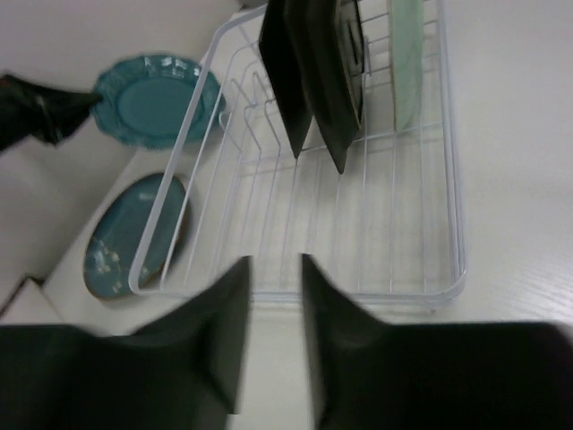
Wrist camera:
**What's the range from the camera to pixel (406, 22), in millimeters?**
267

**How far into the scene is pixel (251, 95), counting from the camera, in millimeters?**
599

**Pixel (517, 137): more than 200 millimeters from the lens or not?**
Yes

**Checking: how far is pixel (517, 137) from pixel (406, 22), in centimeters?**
17

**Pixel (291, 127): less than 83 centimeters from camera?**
Yes

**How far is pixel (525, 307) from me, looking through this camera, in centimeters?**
28

